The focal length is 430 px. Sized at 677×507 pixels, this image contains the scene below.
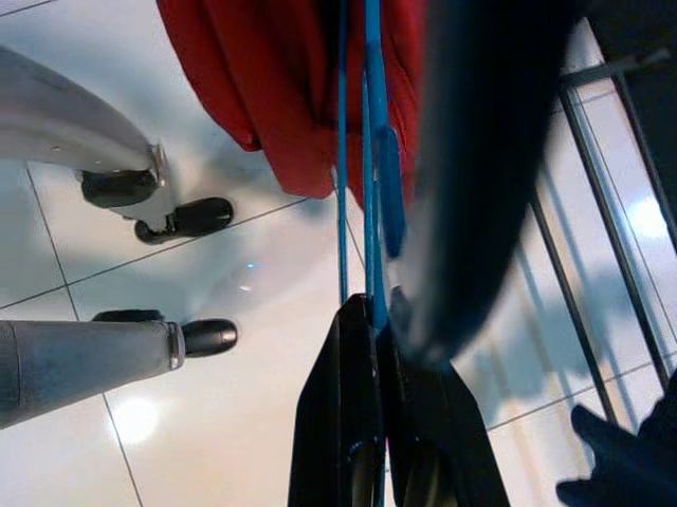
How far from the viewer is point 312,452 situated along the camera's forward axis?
6.5cm

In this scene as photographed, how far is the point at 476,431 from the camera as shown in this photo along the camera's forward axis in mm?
68

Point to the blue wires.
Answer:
[368,157]

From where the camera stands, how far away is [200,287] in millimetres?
780

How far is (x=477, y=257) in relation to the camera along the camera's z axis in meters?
0.060

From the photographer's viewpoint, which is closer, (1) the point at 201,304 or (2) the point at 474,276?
(2) the point at 474,276

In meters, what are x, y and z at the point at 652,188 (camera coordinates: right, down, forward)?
(0.620, -0.116, 0.837)

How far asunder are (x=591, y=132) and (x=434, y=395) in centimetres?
94.6

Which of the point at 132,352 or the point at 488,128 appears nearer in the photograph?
the point at 488,128

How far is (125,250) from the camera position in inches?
30.50

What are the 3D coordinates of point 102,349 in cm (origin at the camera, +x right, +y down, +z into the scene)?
(-21.1, 9.1, 37.3)

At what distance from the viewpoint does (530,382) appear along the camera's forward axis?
0.809m

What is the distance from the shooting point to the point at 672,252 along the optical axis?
82.0cm

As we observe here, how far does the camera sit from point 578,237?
82.6 cm

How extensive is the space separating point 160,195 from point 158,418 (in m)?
0.438

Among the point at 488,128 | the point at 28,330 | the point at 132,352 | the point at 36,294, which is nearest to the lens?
the point at 488,128

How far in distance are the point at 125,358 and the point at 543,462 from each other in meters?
0.773

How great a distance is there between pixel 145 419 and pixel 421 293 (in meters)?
0.828
